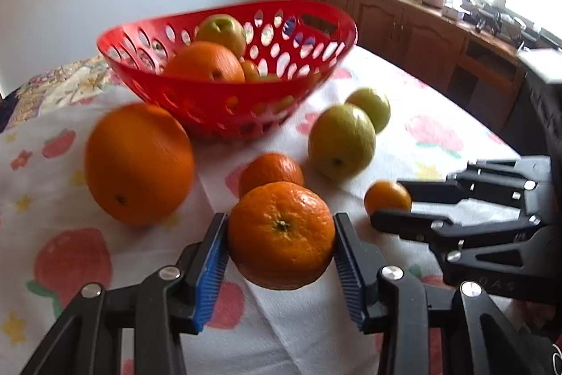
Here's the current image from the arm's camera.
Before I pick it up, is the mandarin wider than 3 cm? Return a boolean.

true

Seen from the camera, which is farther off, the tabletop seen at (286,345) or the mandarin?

tabletop

